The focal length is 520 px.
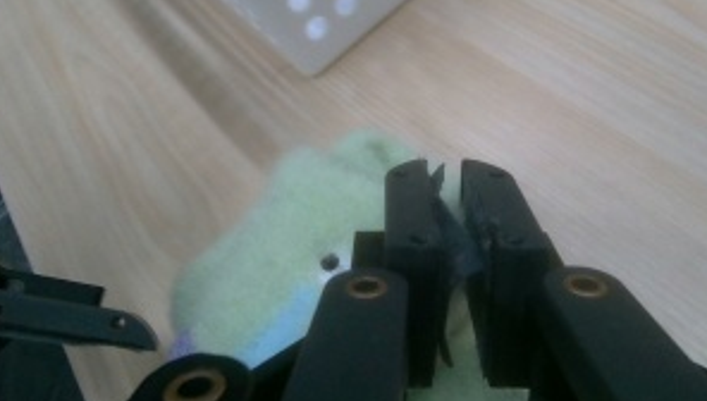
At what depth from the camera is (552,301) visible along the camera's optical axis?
0.07 meters

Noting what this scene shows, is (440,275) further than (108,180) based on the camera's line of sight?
No

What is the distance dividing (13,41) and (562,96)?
325mm

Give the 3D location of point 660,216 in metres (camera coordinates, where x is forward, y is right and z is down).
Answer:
(0.144, 0.089, 0.005)

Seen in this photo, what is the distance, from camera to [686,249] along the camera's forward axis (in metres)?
0.14

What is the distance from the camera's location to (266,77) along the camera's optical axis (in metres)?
0.23

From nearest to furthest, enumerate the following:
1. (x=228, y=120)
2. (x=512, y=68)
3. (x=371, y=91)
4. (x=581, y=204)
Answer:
(x=581, y=204) → (x=512, y=68) → (x=371, y=91) → (x=228, y=120)

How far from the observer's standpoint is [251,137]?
218mm

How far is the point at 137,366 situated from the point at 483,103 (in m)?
0.15

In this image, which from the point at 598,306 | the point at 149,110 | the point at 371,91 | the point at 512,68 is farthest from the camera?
the point at 149,110

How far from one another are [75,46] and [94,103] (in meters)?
0.06

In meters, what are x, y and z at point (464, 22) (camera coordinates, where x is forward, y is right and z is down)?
(0.202, 0.045, -0.072)

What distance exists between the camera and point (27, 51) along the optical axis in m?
0.32

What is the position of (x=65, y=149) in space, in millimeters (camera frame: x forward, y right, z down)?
(260, -138, -25)

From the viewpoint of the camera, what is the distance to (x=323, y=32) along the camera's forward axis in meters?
0.20

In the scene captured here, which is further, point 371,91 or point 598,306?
point 371,91

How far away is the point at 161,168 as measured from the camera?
0.23 m

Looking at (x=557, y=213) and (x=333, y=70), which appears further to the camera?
(x=333, y=70)

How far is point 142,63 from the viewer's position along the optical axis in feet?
0.88

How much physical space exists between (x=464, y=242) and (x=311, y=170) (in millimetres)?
117

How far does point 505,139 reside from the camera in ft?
0.57

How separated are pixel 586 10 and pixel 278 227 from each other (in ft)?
0.46

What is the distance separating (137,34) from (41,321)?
0.19 metres
